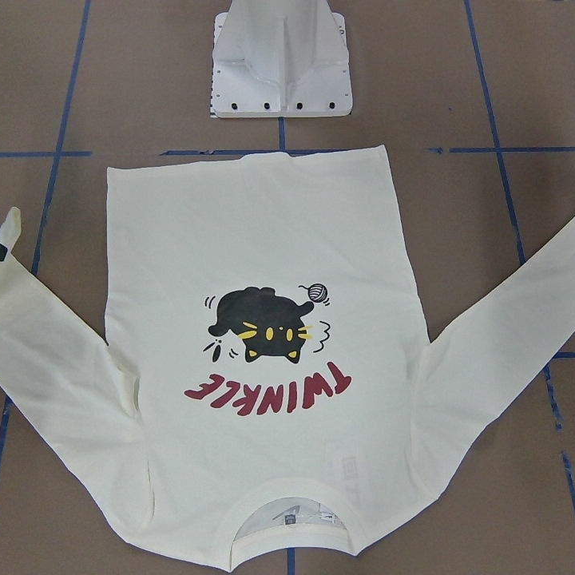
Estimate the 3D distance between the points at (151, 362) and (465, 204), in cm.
58.7
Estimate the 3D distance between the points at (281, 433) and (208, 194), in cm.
42.8
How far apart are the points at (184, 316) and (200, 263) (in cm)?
9.5
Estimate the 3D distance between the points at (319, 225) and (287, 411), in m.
0.318
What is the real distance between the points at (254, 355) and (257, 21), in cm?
56.9
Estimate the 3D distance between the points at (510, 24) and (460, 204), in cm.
48.4
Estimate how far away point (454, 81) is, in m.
1.087
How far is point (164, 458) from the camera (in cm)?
76.4
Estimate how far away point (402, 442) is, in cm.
78.8
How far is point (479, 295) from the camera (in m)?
0.896
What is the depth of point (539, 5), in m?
1.193
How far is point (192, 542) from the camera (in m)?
0.723
